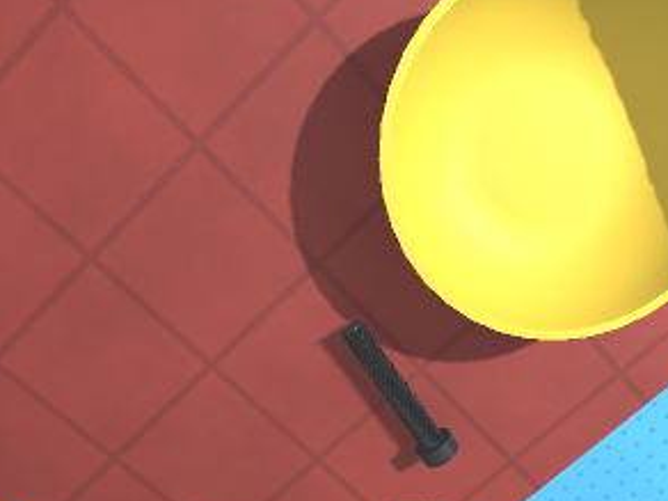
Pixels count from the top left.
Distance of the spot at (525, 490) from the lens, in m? 0.225 metres
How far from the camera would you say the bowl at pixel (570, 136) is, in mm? 200 millimetres
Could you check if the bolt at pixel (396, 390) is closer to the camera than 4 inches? no
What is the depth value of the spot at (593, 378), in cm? 21.6 centimetres
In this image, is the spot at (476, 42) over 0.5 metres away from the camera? no
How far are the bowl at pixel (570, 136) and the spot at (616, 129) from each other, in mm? 16 millimetres
